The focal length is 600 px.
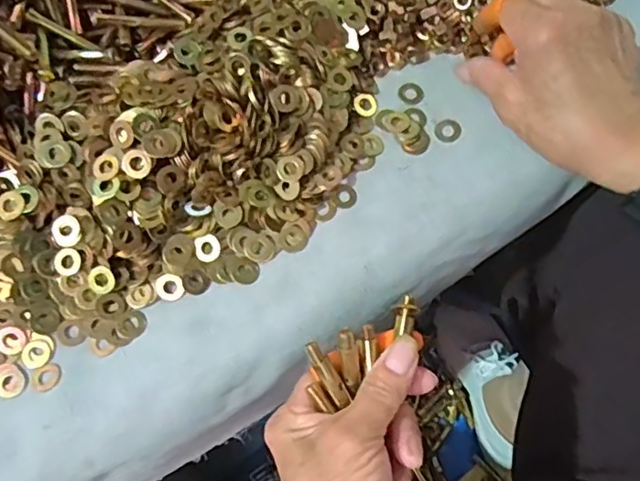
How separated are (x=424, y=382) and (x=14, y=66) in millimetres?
294

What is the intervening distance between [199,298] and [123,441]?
93mm

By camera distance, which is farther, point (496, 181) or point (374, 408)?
point (496, 181)

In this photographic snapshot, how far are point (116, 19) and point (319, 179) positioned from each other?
0.162 metres

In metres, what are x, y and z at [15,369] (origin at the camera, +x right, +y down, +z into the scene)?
(-0.180, 0.076, 0.356)

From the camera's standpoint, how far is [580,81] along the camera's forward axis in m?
0.313

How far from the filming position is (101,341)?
1.178 feet

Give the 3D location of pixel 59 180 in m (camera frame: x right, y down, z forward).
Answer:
(-0.156, -0.036, 0.364)

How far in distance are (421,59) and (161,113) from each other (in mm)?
181

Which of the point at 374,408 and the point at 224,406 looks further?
the point at 224,406

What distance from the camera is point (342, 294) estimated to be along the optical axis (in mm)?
365

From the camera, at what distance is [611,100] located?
1.030 feet

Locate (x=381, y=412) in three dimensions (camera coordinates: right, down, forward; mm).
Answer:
(29, 82, 282)

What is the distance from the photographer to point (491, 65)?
0.366m

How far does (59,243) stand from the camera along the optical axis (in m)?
0.359

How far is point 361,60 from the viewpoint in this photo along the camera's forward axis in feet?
1.325

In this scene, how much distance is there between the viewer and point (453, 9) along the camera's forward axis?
40.4cm

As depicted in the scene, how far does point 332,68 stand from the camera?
392mm

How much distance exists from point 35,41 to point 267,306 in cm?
21.3

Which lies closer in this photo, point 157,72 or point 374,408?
point 374,408

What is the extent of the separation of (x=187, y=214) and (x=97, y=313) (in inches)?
3.14
